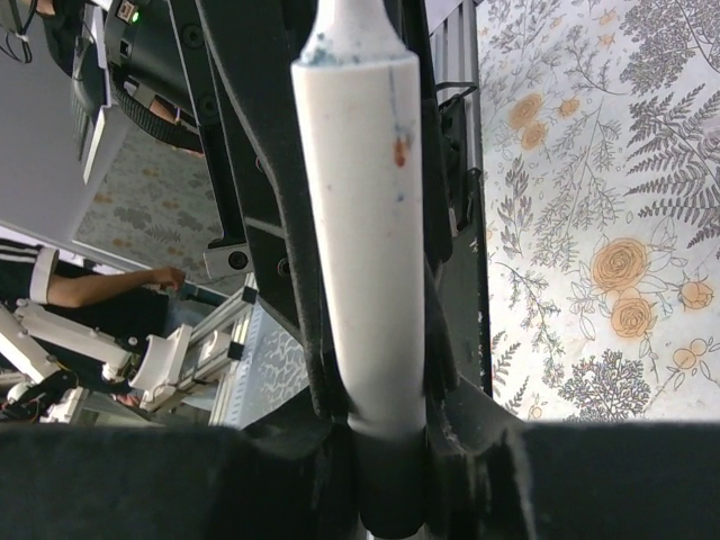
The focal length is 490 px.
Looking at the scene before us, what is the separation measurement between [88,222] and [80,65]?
166.3cm

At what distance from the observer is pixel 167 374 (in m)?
1.00

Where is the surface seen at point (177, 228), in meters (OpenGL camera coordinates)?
(-0.857, 0.193, -2.364)

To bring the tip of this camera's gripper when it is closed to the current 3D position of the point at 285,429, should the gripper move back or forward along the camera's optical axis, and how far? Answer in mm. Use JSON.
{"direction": "back", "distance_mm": 72}

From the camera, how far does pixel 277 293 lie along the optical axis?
136 millimetres

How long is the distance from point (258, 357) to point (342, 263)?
72.0cm

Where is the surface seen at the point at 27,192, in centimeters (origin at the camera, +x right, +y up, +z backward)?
(-134.0, 31.1, -206.0)

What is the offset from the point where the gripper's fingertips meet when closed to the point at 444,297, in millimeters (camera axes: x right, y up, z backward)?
(71, -6, -308)

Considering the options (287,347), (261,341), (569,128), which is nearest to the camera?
(569,128)

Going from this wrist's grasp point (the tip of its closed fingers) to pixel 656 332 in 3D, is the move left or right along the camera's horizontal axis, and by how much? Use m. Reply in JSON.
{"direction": "right", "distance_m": 0.170}

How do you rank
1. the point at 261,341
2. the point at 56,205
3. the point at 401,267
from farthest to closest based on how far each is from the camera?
1. the point at 56,205
2. the point at 261,341
3. the point at 401,267

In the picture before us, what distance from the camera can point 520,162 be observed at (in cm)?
44.8

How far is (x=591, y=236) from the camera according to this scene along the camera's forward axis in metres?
0.35

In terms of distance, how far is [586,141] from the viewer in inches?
15.32

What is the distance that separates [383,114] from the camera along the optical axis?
6.2cm

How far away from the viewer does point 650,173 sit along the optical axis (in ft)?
1.08

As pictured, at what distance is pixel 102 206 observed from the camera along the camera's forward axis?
2.22 meters

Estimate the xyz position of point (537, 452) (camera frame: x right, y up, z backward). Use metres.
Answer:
(0.012, -0.012, -0.032)

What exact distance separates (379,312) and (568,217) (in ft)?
1.13

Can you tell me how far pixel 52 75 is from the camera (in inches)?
88.13

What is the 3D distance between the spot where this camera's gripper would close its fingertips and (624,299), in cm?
22.8

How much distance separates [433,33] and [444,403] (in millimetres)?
748

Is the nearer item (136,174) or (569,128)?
(569,128)

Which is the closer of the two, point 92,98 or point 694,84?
point 694,84

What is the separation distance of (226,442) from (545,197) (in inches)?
16.24

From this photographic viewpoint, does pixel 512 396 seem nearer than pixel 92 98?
Yes

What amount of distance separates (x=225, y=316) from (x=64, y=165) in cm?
168.2
